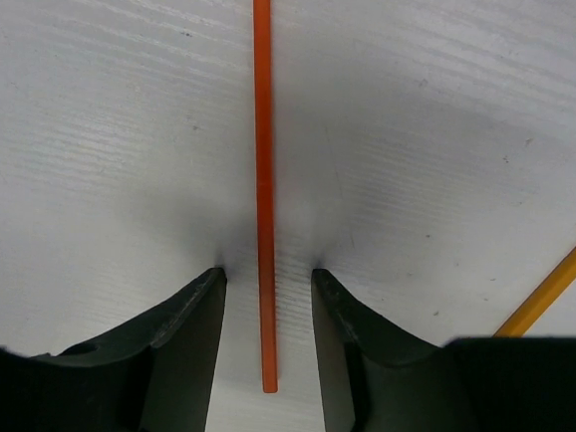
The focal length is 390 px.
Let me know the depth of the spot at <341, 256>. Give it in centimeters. about 14.5cm
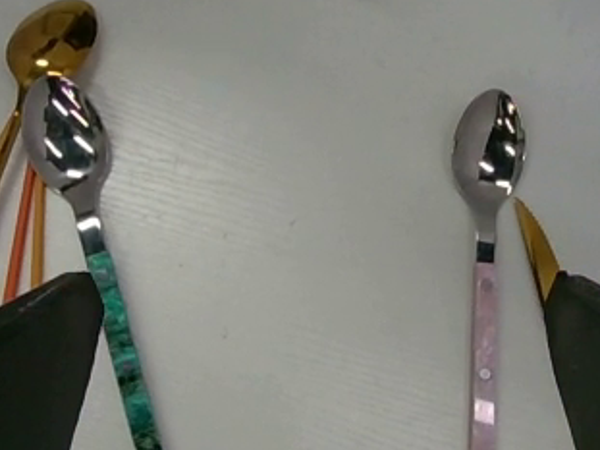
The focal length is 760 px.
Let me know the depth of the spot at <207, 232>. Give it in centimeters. about 40.4cm
